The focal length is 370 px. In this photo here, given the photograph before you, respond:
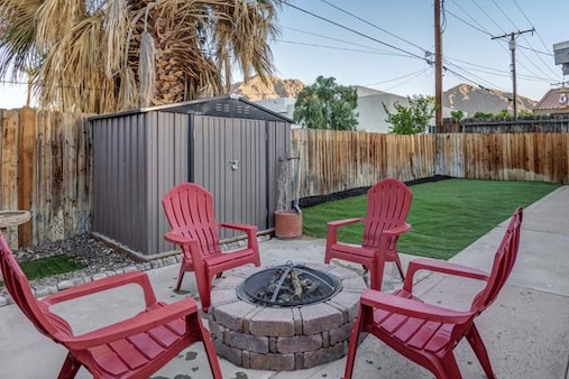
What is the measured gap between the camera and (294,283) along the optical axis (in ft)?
8.14

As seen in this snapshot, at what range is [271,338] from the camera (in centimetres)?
209

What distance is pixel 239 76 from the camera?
6.25 m

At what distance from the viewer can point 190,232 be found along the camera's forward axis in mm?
3375

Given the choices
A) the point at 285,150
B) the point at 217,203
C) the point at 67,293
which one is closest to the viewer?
the point at 67,293

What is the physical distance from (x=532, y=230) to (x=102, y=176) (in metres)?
6.20

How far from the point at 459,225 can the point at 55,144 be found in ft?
19.4

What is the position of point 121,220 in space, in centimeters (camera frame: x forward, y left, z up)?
(463, 198, -38)

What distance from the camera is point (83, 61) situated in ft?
16.9

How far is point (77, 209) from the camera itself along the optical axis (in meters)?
5.20

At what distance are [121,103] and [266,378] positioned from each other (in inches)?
193

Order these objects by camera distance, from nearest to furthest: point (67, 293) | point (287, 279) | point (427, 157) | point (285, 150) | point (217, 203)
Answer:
point (67, 293) → point (287, 279) → point (217, 203) → point (285, 150) → point (427, 157)

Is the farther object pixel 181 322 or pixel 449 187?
pixel 449 187

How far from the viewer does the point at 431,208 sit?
720cm

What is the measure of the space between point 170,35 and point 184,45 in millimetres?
296

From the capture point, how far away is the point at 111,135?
476 cm

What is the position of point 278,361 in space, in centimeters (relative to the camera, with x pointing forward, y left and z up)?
(211, 3, -98)

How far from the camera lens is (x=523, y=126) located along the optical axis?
1312 cm

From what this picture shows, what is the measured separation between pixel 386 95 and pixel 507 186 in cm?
1016

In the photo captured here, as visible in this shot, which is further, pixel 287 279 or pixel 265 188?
pixel 265 188

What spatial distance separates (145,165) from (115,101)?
225 centimetres

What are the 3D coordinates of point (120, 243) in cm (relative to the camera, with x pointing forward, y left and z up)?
(469, 201, -67)
